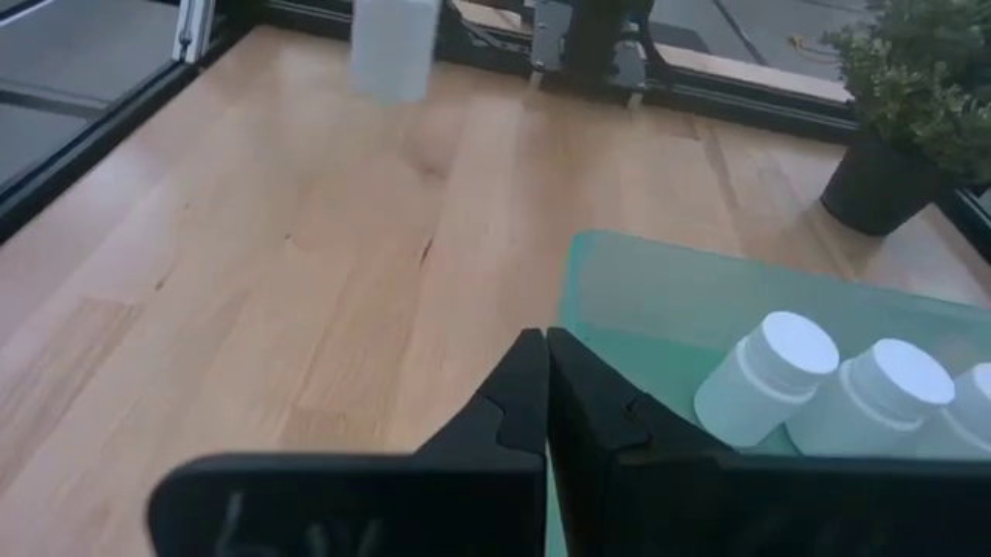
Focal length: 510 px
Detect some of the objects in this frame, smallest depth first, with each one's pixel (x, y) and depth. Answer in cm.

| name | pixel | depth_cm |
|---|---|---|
| green translucent tray | [663, 316] | 30.1 |
| green potted plant | [914, 73] | 33.5 |

